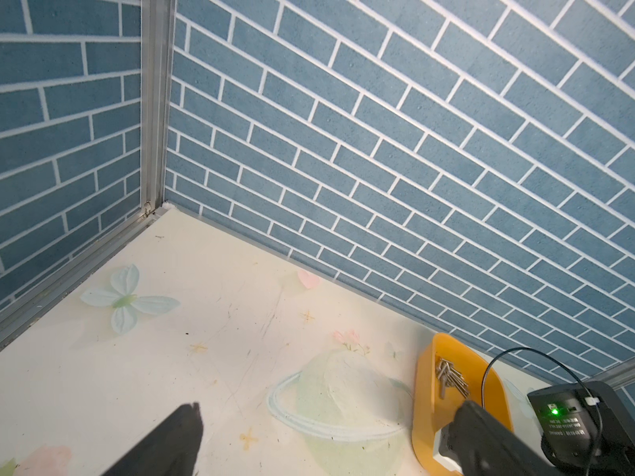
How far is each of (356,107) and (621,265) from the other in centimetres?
60.0

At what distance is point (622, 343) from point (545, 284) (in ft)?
0.933

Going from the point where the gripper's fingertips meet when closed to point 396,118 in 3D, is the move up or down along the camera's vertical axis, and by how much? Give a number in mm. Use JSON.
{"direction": "up", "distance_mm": 235}

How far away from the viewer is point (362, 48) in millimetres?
400

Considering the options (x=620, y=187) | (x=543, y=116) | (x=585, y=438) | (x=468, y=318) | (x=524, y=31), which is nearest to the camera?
(x=585, y=438)

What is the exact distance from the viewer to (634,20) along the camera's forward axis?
338mm

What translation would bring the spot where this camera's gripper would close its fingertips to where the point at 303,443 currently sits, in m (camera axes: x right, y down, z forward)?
(-0.022, 0.203, 0.253)

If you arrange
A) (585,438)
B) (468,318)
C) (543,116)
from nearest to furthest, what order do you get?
(585,438)
(543,116)
(468,318)

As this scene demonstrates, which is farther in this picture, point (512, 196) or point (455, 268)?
point (455, 268)

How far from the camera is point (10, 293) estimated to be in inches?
14.47

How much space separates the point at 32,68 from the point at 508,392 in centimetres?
95.4

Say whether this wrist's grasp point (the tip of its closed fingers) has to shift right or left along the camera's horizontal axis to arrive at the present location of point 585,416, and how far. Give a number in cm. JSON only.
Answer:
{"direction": "right", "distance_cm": 22.9}

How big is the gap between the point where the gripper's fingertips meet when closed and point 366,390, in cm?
40.2

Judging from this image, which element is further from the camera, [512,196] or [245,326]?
[512,196]

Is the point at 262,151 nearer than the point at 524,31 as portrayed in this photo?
No

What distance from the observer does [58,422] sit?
10.80 inches

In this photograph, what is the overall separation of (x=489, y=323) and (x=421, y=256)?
276 millimetres

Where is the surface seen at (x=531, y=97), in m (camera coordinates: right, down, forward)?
(0.314, -0.192, 0.393)

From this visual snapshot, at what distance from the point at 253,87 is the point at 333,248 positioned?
0.315 m

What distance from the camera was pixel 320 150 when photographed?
0.485m

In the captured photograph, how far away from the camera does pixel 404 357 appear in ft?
1.721

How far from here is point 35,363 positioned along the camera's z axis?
30.2 centimetres

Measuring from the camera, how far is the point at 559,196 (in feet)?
1.513

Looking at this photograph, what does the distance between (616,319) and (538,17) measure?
2.081 feet

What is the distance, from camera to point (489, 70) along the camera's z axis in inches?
15.14

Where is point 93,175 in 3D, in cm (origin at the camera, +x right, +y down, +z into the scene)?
(-34.5, -9.0, 43.2)

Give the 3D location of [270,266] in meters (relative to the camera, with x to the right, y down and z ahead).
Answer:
(-0.098, 0.057, 0.554)
